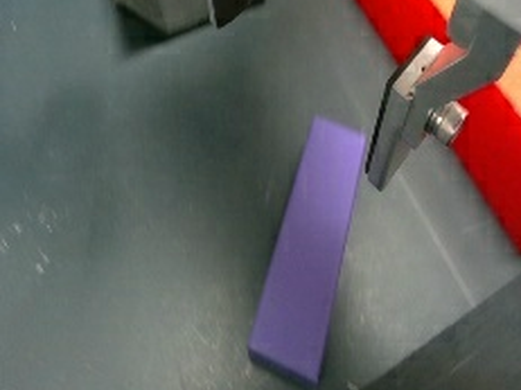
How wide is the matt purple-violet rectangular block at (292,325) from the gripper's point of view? 3.1 centimeters
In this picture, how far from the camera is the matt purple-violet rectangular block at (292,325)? 15.4 centimeters
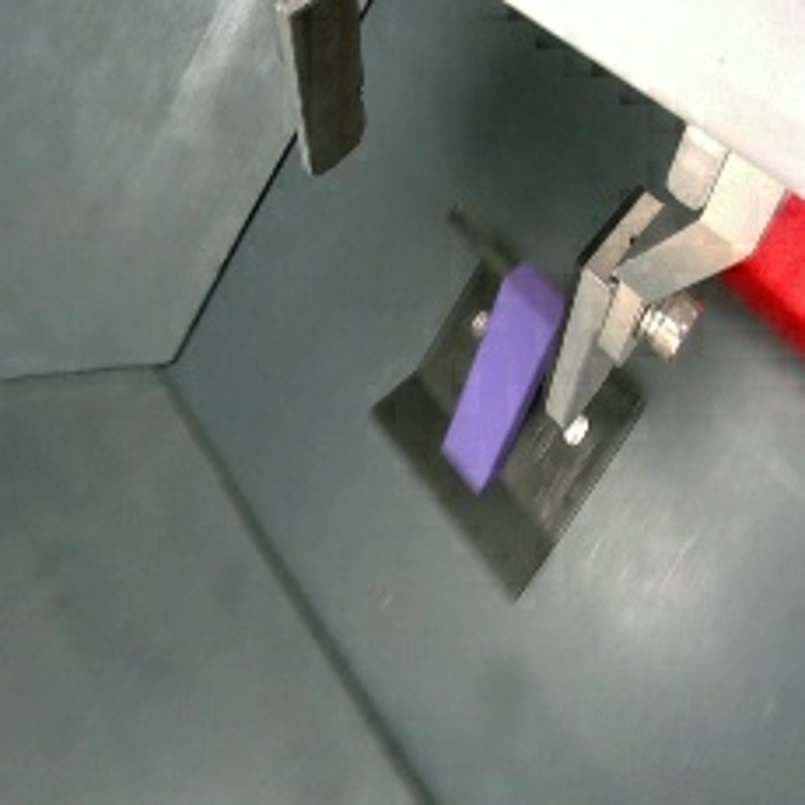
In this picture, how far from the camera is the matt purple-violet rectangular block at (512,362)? 27.7 centimeters
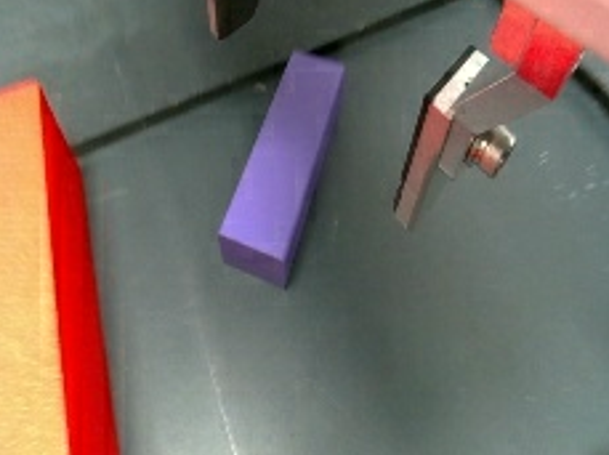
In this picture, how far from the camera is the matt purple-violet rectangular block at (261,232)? 18.5 centimeters
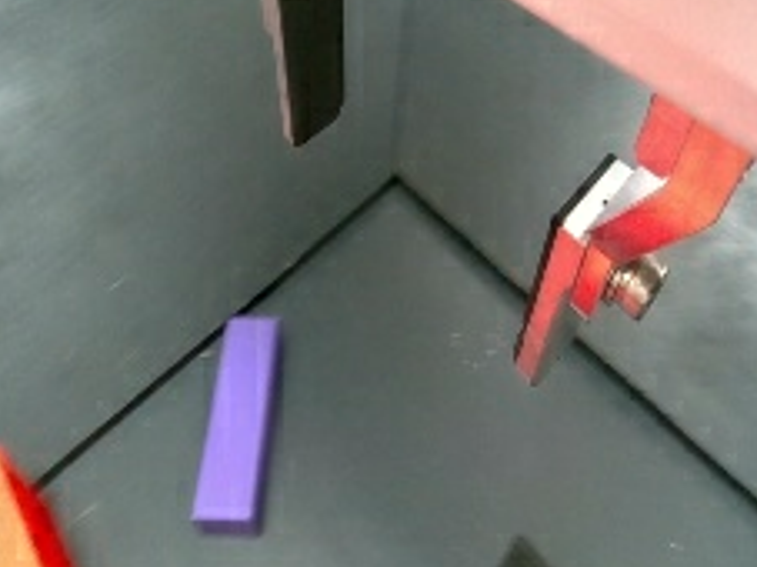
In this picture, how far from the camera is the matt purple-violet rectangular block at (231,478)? 28.2 centimeters
